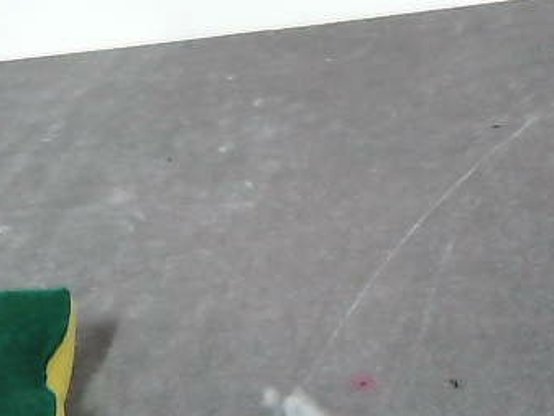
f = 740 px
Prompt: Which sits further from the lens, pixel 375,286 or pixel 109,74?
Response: Pixel 109,74 is further away.

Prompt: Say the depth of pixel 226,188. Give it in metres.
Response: Around 0.479 m.

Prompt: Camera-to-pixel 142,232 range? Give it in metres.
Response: Close to 0.441 m.

